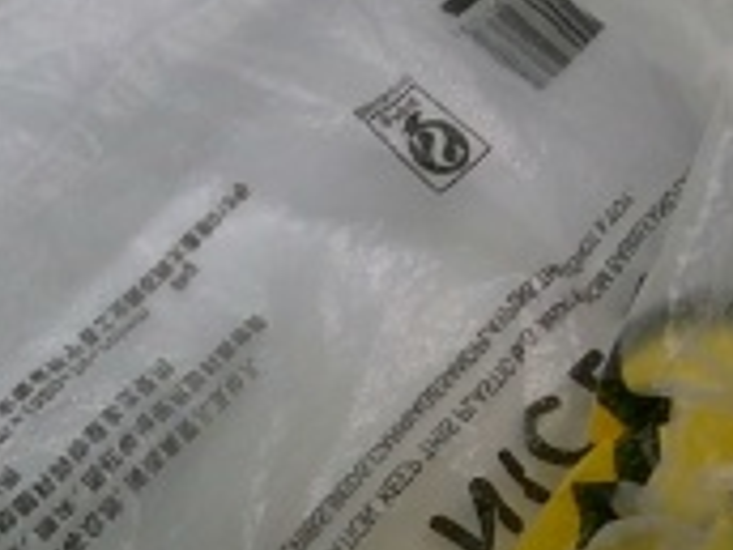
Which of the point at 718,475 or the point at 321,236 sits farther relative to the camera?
the point at 321,236

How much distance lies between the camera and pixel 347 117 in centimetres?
18.7

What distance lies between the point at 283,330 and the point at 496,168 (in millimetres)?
56

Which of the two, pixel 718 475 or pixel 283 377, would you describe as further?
pixel 283 377

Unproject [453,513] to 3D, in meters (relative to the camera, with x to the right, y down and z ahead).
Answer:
(0.015, 0.042, 0.167)

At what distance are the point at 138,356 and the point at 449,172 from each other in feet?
0.237

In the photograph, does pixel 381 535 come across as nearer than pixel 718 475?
No

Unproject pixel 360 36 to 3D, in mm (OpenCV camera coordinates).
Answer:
(-2, -50, 195)

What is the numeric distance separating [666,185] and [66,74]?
12.4cm

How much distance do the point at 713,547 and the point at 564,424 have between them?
0.153 ft

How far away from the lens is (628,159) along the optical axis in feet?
0.656

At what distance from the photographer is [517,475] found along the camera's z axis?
172 mm

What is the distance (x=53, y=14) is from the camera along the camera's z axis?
0.589ft

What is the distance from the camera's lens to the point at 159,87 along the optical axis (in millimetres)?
181

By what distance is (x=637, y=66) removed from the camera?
0.688 ft

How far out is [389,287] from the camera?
179 millimetres

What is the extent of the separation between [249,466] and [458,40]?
0.100 m

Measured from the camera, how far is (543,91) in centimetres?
20.1

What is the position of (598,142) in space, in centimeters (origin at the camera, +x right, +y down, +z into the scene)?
(4.7, -2.7, 20.0)

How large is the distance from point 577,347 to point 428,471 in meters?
0.039

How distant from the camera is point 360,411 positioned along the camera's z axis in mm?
171
